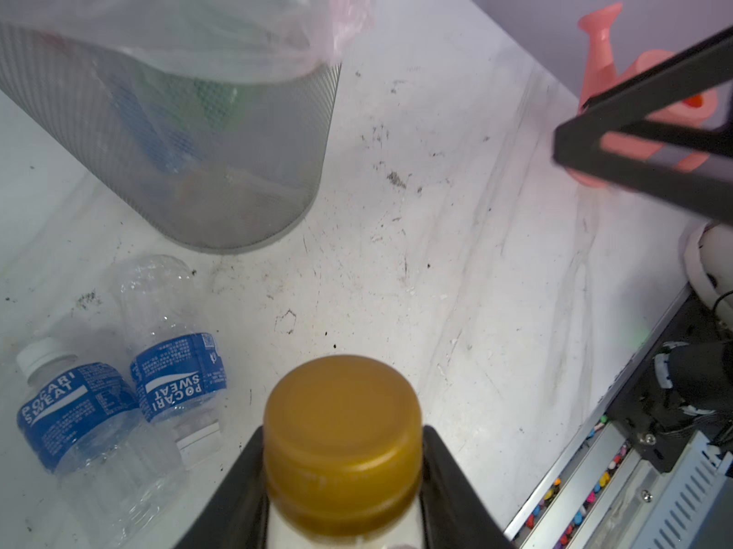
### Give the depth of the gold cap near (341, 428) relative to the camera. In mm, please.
67

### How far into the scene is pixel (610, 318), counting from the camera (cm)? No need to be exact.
39

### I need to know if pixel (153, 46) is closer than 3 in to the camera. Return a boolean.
False

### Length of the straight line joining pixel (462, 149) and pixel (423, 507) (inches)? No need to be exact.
17

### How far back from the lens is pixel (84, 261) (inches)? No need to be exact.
12

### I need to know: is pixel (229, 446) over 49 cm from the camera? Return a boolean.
False

